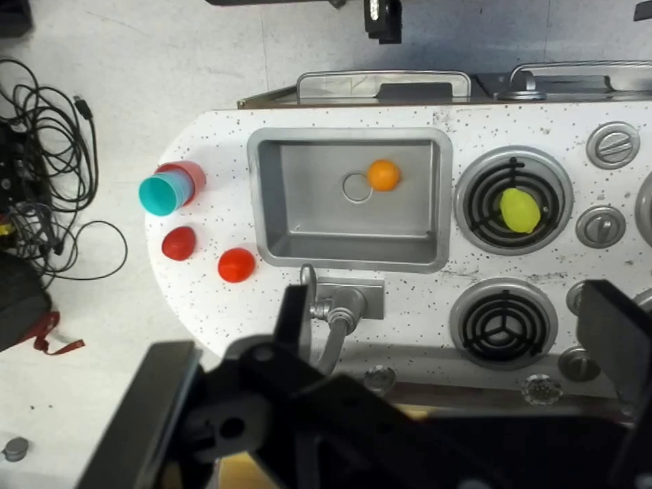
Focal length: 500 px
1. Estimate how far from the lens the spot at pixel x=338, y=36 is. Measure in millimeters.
Around 1083 mm.
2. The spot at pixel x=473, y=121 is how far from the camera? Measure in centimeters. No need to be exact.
Around 55 cm.
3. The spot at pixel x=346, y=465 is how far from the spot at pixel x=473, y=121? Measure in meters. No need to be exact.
Around 0.52 m.
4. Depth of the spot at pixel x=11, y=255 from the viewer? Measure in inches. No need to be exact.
Around 58 in.
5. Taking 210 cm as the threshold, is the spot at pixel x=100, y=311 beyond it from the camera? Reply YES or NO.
NO.
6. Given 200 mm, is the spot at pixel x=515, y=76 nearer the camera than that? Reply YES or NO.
NO.
